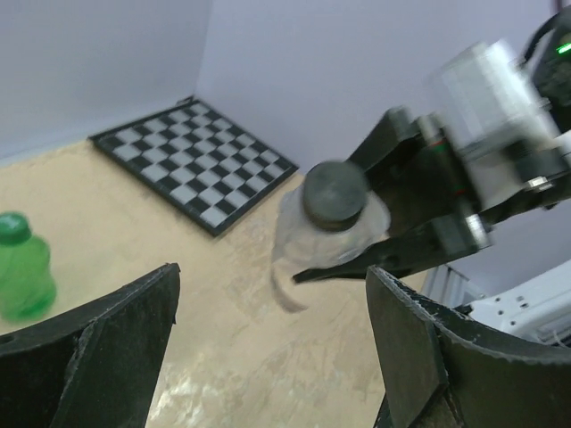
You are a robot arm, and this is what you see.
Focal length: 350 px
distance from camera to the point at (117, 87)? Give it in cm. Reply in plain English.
Around 71 cm.
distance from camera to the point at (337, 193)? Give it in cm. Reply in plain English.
Around 15 cm.
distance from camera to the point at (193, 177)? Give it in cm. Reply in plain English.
Around 67 cm.
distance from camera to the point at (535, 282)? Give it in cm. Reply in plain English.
Around 45 cm.
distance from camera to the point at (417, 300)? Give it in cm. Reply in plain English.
Around 10 cm.
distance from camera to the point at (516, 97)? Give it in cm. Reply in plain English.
Around 12 cm.
